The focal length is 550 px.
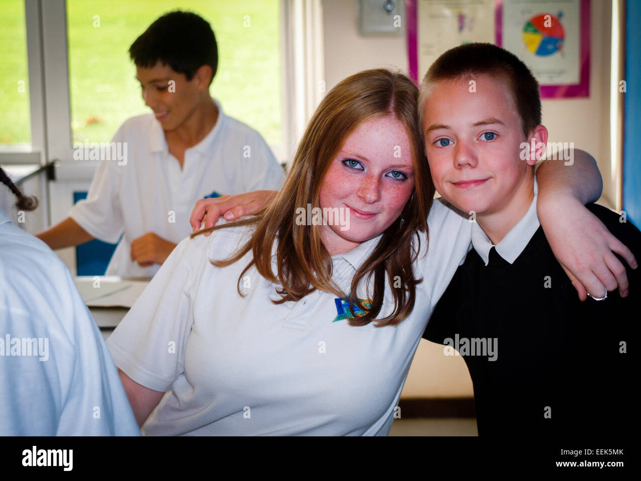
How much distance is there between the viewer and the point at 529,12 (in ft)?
4.33

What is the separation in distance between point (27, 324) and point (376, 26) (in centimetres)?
129

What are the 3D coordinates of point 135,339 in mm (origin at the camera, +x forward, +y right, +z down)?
(833, -281, 151)

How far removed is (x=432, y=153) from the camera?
2.52 ft

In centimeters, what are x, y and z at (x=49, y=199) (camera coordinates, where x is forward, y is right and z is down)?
(210, -104, -16)

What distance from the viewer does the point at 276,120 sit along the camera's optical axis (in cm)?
221

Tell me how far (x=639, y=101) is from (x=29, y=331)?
99cm

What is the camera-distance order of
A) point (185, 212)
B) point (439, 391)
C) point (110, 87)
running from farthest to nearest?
point (110, 87) → point (185, 212) → point (439, 391)

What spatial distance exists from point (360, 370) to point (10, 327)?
45 cm

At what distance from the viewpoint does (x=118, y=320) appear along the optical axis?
1.16 m

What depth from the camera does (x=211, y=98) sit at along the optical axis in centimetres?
174

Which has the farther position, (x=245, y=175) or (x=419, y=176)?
(x=245, y=175)

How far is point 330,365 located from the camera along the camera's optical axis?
2.59 ft

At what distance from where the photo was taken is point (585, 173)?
0.82 meters

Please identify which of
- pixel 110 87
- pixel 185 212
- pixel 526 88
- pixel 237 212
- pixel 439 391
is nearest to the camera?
pixel 526 88

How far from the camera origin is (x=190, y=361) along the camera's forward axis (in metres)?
0.83

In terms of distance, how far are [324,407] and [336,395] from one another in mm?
26

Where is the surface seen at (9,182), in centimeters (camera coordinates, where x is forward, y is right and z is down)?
(72, -41, -8)

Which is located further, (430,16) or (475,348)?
(430,16)

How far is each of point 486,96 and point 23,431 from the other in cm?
70

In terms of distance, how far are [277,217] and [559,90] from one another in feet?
2.67

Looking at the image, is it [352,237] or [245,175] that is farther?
[245,175]

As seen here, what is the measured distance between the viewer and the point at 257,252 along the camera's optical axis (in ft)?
2.88
